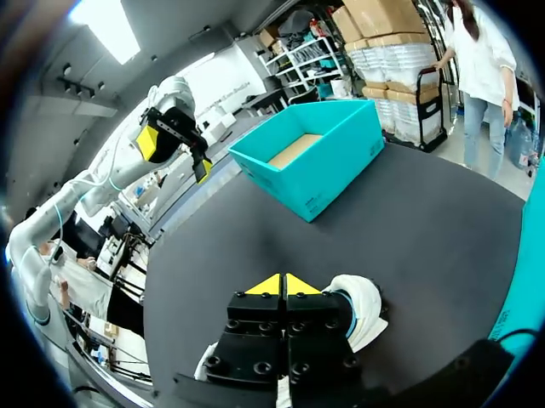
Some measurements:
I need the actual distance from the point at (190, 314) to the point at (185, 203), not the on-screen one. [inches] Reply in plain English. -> That's roughly 34.4 inches.
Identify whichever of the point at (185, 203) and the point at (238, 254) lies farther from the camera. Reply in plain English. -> My answer is the point at (185, 203).
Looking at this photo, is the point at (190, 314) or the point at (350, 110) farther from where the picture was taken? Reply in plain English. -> The point at (350, 110) lies farther out.
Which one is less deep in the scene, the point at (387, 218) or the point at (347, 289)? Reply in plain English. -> Pretty sure it's the point at (347, 289).
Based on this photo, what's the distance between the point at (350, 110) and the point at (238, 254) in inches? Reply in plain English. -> The distance is about 18.6 inches.
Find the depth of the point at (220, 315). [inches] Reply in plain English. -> Roughly 12.3 inches.
